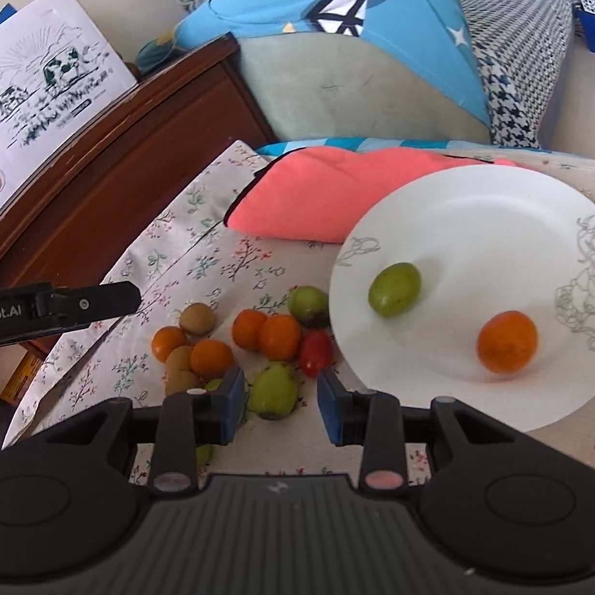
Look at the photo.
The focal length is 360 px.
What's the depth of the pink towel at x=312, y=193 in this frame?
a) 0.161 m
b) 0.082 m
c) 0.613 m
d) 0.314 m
d

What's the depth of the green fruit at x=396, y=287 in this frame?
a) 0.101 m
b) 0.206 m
b

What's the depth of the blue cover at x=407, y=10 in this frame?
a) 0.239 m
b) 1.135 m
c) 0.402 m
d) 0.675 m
a

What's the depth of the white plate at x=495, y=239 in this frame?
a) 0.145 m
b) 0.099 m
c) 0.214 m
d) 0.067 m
c

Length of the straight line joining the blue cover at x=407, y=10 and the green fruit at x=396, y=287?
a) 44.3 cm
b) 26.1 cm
b

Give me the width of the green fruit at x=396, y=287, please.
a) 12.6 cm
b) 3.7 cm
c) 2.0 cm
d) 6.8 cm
b

